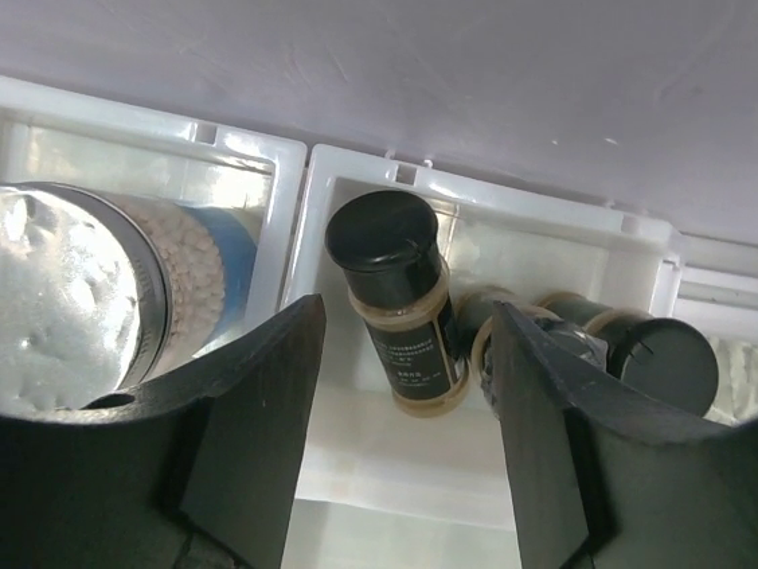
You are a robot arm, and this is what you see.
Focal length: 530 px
### Distance from the jaw tips to the black-lidded jar seen at [381, 238] along the approach axis? Measure in metres. Tell me briefly.
The black-lidded jar seen at [381, 238]: 0.037m.

### which way to nudge the arm for the black-lidded jar seen at [381, 238], left or right
Tell me briefly.
It's left for the black-lidded jar seen at [381, 238].

